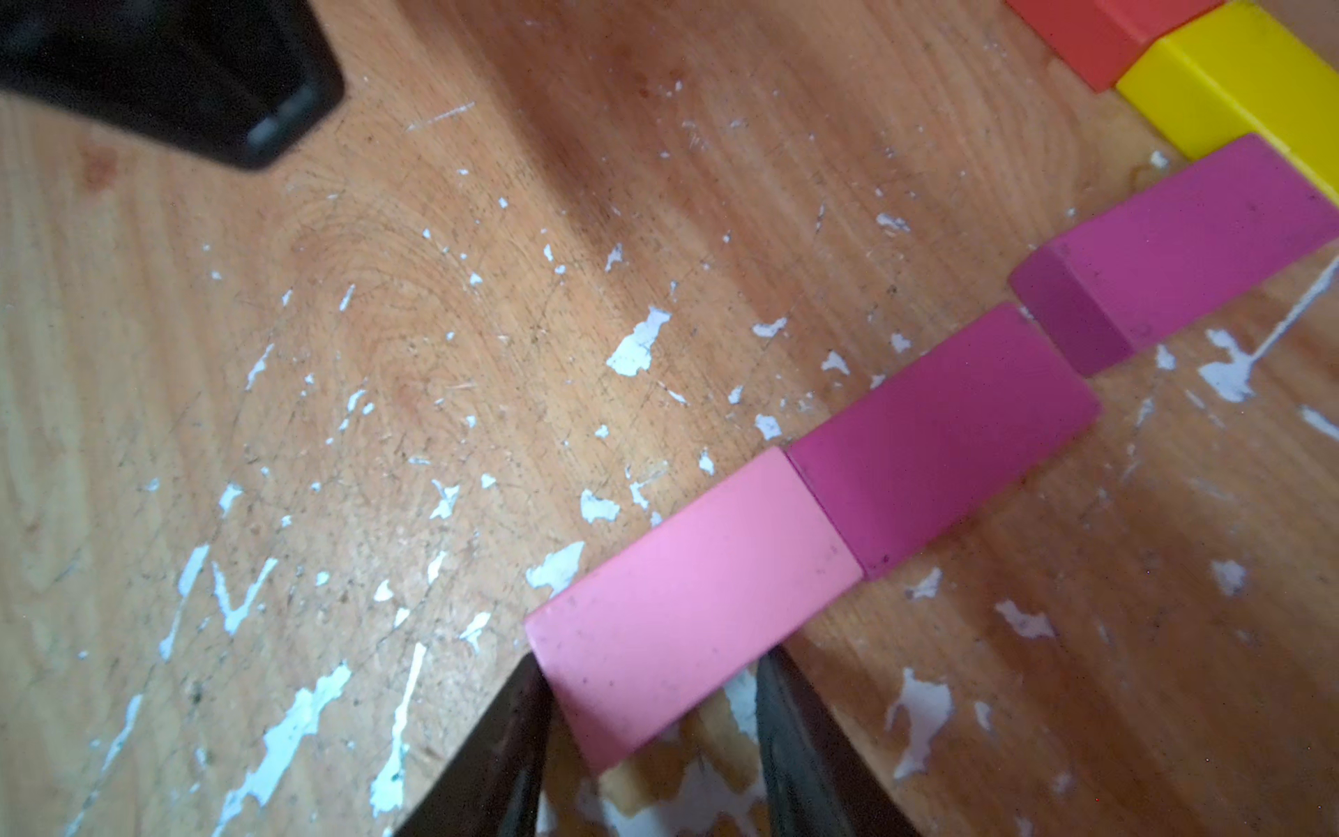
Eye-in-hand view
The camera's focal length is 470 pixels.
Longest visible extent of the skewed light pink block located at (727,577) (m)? 0.060 m
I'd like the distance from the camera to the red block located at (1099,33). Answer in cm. 12.7 cm
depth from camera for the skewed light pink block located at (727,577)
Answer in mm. 91 mm
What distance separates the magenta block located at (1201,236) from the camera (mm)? 101 mm
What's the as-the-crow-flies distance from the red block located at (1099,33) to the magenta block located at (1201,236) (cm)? 6.5 cm
